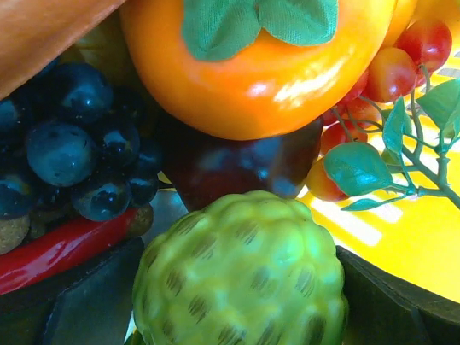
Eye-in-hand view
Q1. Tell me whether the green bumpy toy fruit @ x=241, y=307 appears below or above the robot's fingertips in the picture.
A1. Below

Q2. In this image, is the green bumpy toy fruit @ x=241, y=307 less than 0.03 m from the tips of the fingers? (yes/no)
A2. No

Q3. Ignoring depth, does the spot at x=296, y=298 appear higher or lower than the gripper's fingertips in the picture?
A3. Lower

